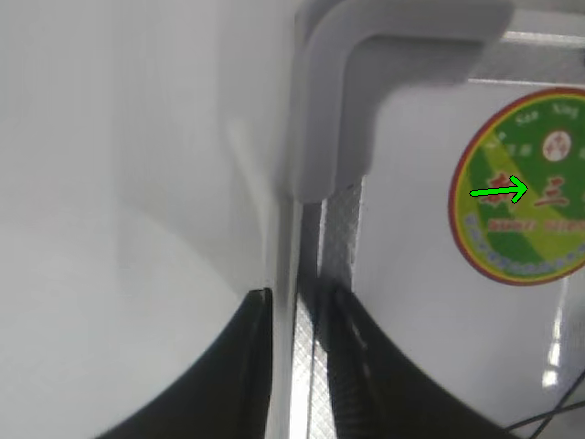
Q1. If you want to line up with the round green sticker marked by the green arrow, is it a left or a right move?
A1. Right.

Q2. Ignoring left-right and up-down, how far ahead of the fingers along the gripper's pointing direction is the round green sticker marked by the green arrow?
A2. 1.7 centimeters.

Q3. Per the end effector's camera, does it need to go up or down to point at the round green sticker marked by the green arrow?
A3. Up.

